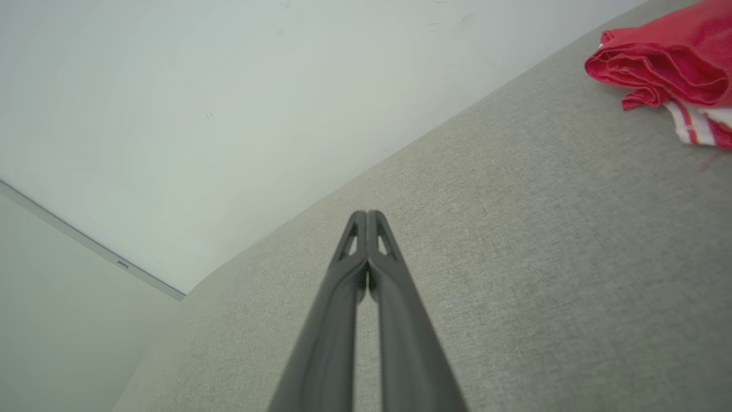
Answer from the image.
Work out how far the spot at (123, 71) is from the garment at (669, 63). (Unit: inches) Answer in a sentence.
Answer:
The direct distance between the spot at (123, 71) and the garment at (669, 63) works out to 34.9 in.
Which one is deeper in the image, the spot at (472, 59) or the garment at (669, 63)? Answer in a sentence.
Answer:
Of the garment at (669, 63) and the spot at (472, 59), the camera is farther from the spot at (472, 59).
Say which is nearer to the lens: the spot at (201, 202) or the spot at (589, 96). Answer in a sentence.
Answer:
Of the spot at (201, 202) and the spot at (589, 96), the one in front from the camera's view is the spot at (589, 96).
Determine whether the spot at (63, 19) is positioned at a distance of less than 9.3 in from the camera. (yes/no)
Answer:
No.
